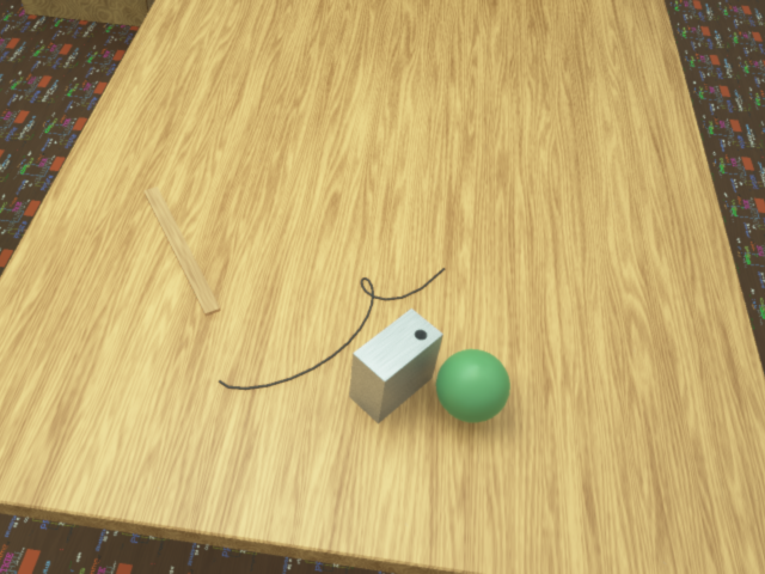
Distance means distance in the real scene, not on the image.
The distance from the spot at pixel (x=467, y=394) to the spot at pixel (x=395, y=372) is 2.9 inches.
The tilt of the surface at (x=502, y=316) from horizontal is 0 deg.
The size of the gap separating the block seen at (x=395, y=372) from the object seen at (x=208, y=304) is 7.0 inches.
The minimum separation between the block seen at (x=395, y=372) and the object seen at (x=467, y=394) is 0.4 inches.
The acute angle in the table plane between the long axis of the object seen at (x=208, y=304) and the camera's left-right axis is 61 deg.
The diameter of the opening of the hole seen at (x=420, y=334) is 0.5 inches.
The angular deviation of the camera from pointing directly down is 40 deg.
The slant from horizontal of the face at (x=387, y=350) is 0 deg.
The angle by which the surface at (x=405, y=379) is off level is 90 deg.
